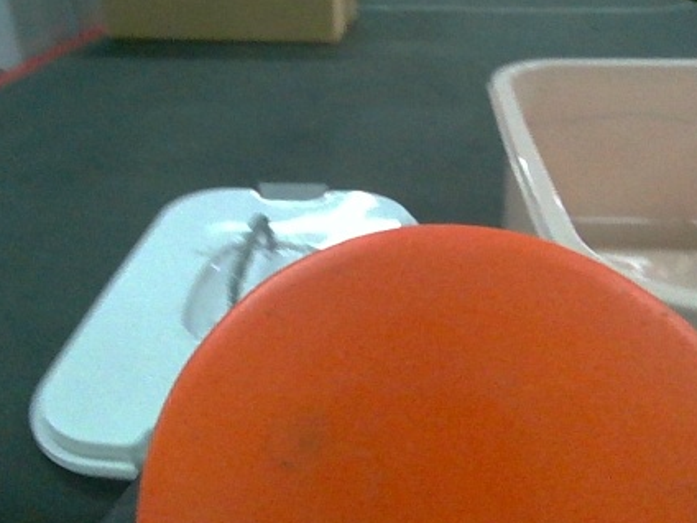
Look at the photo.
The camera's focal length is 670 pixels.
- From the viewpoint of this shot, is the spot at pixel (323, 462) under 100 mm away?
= Yes
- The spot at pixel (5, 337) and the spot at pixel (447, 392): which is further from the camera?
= spot at pixel (5, 337)
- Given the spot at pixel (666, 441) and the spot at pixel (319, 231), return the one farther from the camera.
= spot at pixel (319, 231)
